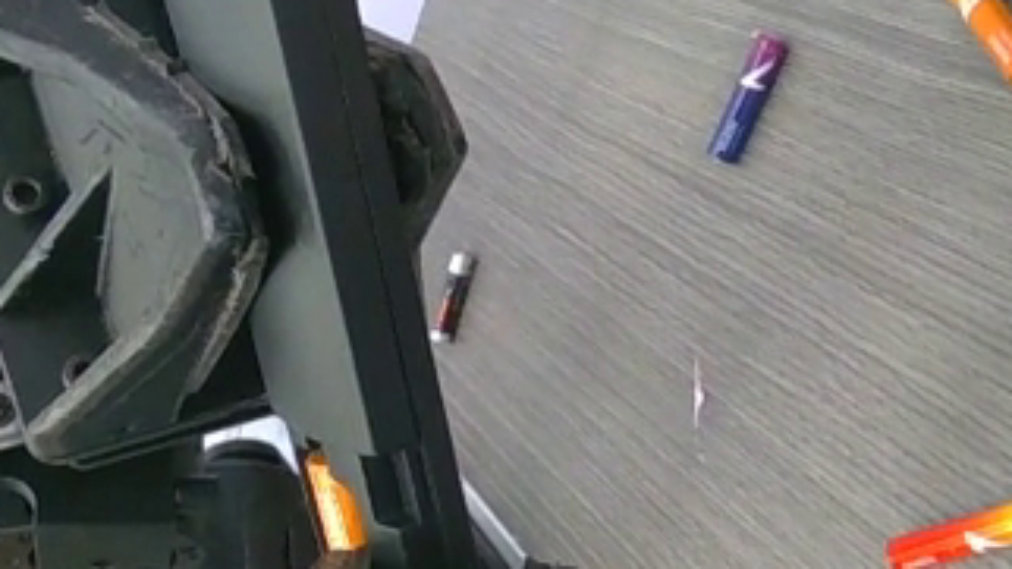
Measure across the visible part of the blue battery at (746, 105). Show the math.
True span ≈ 4.4 cm
Endpoints: (723, 162), (775, 34)
Apparent span = sqrt((775 - 723)^2 + (162 - 34)^2) = 138 px
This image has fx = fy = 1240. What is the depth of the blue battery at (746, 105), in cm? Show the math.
Distance = focal length * true span / apparent span = 1240 * 4.4 / 138 = 39.5 cm
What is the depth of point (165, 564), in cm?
33.4
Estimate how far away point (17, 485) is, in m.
0.31
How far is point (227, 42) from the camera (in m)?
0.12
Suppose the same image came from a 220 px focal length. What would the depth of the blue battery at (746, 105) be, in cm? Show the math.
Distance = focal length * true span / apparent span = 220 * 4.4 / 138 = 7.0 cm
